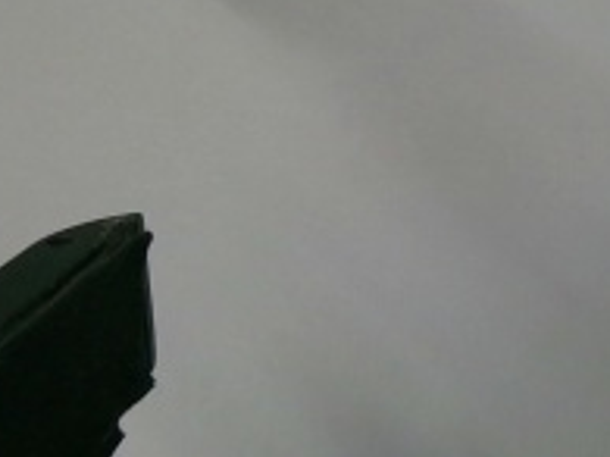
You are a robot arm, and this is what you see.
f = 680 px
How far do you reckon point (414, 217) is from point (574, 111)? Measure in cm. About 7 cm.
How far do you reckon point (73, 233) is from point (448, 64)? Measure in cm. About 17 cm.
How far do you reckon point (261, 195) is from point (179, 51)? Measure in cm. About 8 cm.
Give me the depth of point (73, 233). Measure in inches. About 3 in.
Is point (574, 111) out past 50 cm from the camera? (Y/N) N.
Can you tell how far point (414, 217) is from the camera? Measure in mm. About 193 mm.
